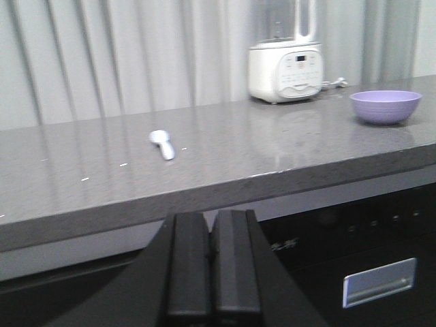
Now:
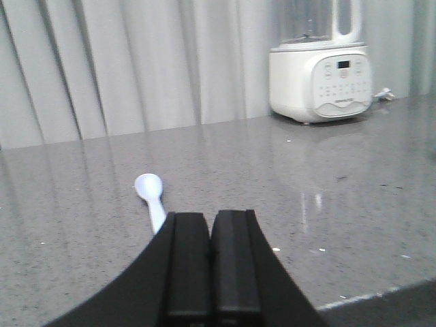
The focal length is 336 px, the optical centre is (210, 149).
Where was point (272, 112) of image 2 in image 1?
[249, 96]
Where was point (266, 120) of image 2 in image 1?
[245, 102]
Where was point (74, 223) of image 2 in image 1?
[116, 157]
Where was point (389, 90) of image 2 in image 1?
[343, 79]
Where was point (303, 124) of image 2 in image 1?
[272, 103]
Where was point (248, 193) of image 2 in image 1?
[226, 141]
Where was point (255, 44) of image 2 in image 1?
[238, 44]
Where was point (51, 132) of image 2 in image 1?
[82, 111]
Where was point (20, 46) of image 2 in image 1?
[61, 46]
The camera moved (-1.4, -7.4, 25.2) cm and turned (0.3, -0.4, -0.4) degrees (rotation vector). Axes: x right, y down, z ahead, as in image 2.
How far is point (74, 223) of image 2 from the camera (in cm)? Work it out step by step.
In image 1: (116, 157)
Lens distortion: small
Corrected for the turn = (116, 157) rotated by (-0.3, 0.4, 0.4) degrees = (118, 158)
Disparity in y = 158 - 223 = -65 px
Pixels from centre = 158 - 149 = 9 px
Depth = (focal length · move down - pixels from centre · move ahead) / disparity = (336 · (-7.4) - 9 · 25.2) / (-65) = (-2486.4 - 226.8) / (-65) = -2713.2 / (-65) = 41.7 cm
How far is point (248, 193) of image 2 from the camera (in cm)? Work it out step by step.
In image 1: (226, 141)
Lens distortion: small
Corrected for the turn = (226, 141) rotated by (-0.3, 0.4, 0.4) degrees = (228, 143)
Disparity in y = 143 - 193 = -50 px
Pixels from centre = 143 - 149 = -6 px
Depth = (focal length · move down - pixels from centre · move ahead) / disparity = (336 · (-7.4) - (-6) · 25.2) / (-50) = (-2486.4 - (-151.2)) / (-50) = -2335.2 / (-50) = 46.7 cm
